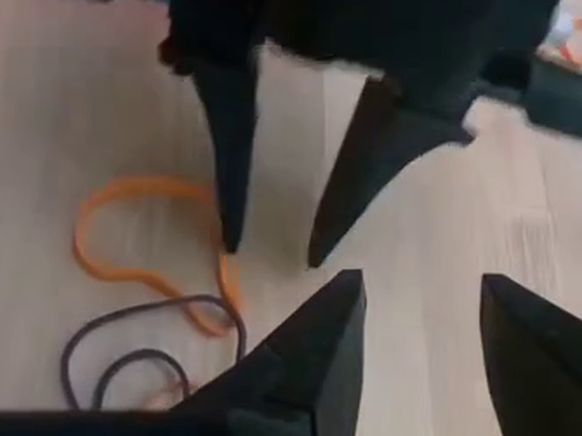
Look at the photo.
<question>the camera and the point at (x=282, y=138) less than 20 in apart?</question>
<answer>yes</answer>
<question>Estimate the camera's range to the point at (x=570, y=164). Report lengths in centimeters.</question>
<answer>32.4 cm</answer>
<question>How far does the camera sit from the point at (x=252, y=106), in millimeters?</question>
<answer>175 mm</answer>
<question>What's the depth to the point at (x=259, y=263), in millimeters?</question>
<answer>221 mm</answer>
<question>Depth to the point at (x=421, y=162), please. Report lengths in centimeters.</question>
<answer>27.4 cm</answer>
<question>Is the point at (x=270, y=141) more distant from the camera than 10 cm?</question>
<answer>yes</answer>
